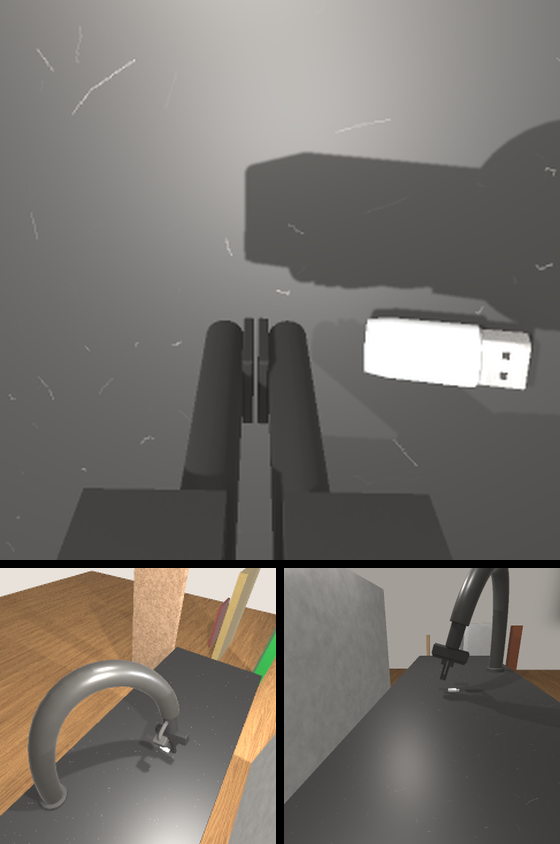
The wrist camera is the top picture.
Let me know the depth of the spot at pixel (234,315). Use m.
0.179m
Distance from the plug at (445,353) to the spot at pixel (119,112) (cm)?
11.0cm
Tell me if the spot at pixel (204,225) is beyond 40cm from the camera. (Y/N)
N
